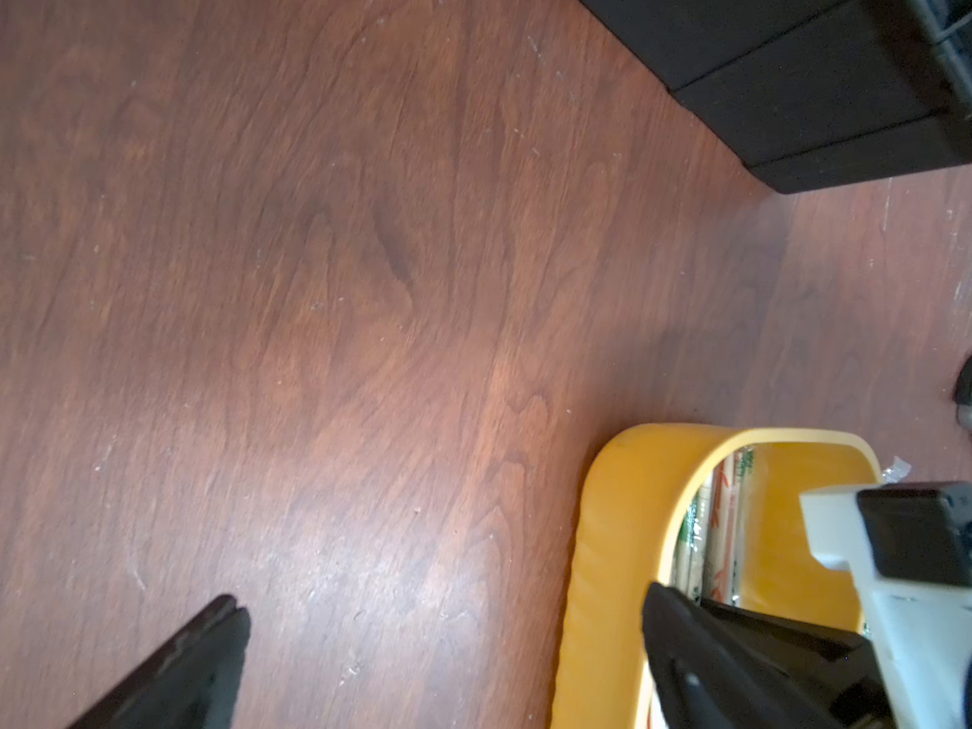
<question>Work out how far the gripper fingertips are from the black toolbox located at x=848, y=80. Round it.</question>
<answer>24 centimetres.</answer>
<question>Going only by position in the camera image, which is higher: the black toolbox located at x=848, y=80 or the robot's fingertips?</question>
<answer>The black toolbox located at x=848, y=80.</answer>
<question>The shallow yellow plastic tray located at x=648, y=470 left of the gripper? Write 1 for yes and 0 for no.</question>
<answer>0</answer>
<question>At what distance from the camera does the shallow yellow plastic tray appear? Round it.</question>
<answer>19 centimetres.</answer>
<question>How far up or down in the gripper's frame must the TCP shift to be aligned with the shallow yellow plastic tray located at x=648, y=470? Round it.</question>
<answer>4 centimetres down.</answer>
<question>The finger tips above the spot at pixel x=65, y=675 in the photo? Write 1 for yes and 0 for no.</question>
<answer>1.</answer>
